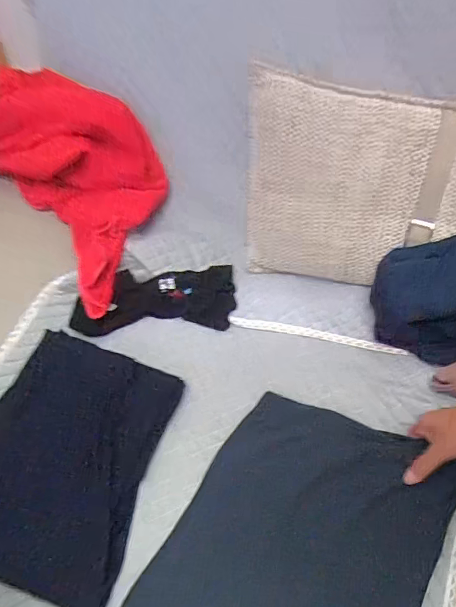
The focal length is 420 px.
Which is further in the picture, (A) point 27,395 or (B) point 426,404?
(A) point 27,395

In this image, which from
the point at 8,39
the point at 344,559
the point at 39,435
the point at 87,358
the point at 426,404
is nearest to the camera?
the point at 344,559

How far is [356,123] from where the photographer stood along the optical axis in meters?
0.730

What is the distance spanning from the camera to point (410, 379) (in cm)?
61.7

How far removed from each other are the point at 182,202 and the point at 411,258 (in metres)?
0.473

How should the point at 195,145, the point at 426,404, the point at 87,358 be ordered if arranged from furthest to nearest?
the point at 195,145 → the point at 87,358 → the point at 426,404

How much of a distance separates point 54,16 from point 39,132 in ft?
0.999

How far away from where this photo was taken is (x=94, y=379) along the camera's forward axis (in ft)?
2.325

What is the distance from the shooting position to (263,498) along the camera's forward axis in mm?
524

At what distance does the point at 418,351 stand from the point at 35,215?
783 millimetres

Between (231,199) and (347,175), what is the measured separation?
0.833 ft

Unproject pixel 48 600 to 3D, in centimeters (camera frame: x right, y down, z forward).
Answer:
(-23.4, 39.0, 51.9)

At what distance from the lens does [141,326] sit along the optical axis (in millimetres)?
826

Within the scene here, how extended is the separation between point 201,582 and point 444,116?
75.2 cm

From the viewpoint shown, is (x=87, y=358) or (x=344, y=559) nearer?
(x=344, y=559)

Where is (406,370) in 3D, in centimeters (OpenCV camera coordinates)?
(28.9, 11.0, 63.6)

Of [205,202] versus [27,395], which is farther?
[205,202]

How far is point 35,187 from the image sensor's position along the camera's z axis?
3.250ft

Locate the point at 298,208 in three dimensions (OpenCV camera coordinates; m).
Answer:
(0.131, -0.145, 0.786)

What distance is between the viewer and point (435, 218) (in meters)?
0.696

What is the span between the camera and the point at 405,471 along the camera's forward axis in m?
0.477

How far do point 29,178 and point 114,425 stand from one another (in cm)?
54.7

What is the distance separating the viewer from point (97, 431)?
663 mm
